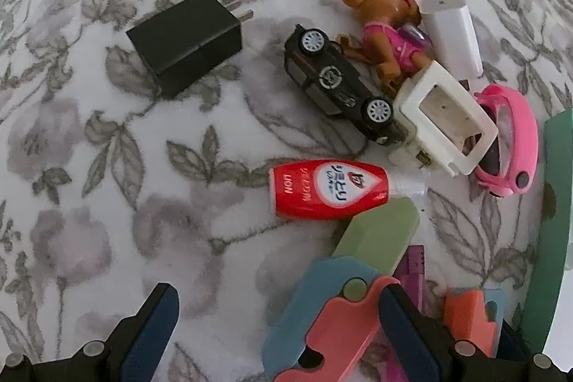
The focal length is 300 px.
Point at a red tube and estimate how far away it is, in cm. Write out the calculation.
Pixel: (328, 188)
Edge pixels: (346, 161), (346, 216)
Apparent span = 216 - 161 = 55 px
Physical span ≈ 2.5 cm
Distance from the camera = focal length * physical span / apparent span = 300 * 2.5 / 55 = 13.6 cm
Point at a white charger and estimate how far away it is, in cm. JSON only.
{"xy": [448, 22], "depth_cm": 11.1}
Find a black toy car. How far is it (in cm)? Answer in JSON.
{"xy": [314, 62], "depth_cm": 12.3}
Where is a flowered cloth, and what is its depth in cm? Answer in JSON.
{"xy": [47, 186], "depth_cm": 14.5}
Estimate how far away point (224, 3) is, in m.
0.157
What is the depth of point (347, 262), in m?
0.115
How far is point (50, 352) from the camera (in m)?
0.134
